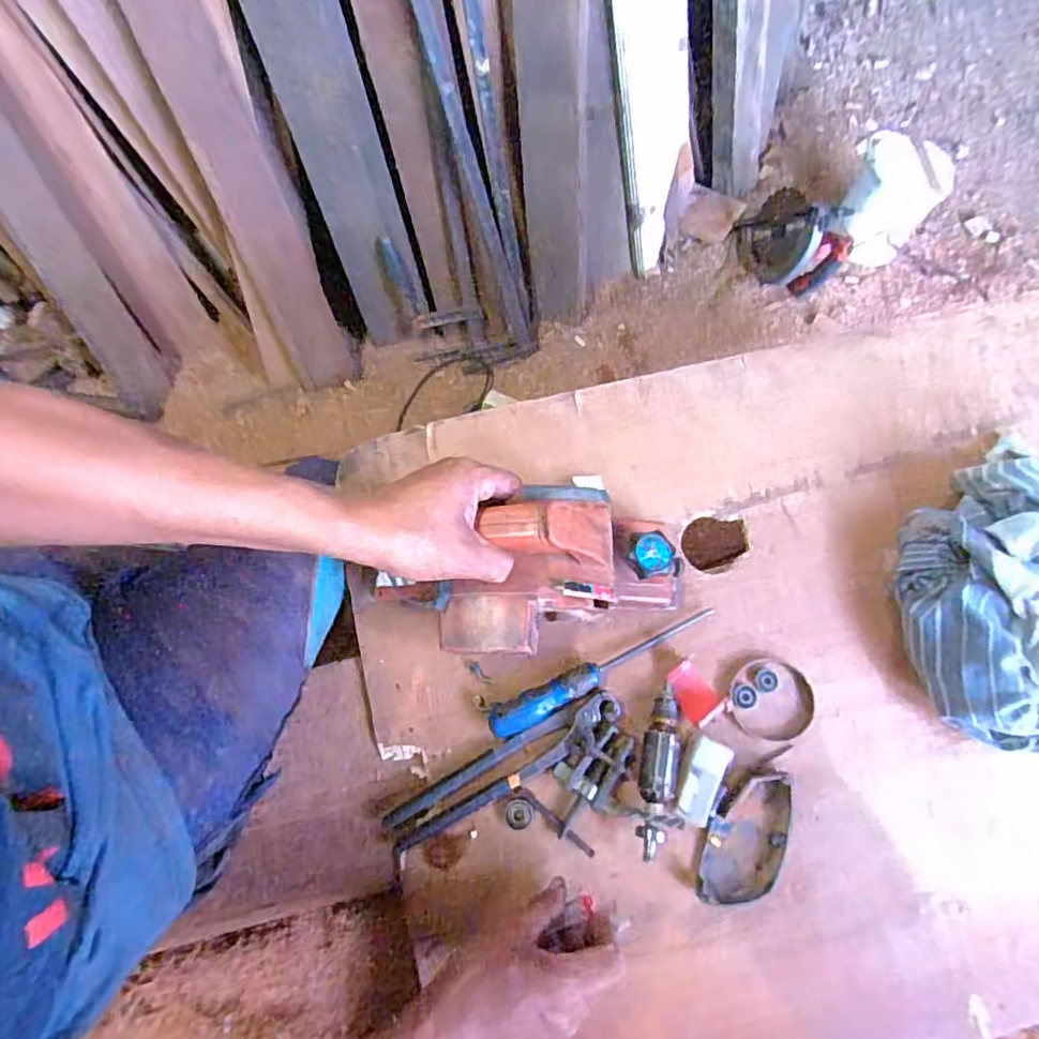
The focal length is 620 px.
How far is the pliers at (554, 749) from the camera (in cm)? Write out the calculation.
Edge pixels: (391, 835), (614, 701)
Real span across the view ≈ 22.5 cm
Span in the image = sqrt((614 - 391)^2 + (835 - 701)^2) = 260 px
Depth = focal length * real span / span in the image = 620 * 22.5 / 260 = 53.7 cm
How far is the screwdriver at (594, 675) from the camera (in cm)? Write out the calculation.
Edge pixels: (488, 724), (711, 614)
Real span across the view ≈ 22.2 cm
Span in the image = sqrt((711 - 488)^2 + (724 - 614)^2) = 249 px
Depth = focal length * real span / span in the image = 620 * 22.2 / 249 = 55.3 cm
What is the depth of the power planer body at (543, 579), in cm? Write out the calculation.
Edge pixels: (375, 593), (679, 562)
Real span across the view ≈ 24.0 cm
Span in the image = sqrt((679 - 375)^2 + (593 - 562)^2) = 306 px
Depth = focal length * real span / span in the image = 620 * 24.0 / 306 = 48.6 cm
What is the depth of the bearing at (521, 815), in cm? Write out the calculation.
Edge pixels: (518, 796), (518, 830)
Real span across the view ≈ 3.0 cm
Span in the image = 830 - 796 = 34 px
Depth = focal length * real span / span in the image = 620 * 3.0 / 34 = 54.7 cm
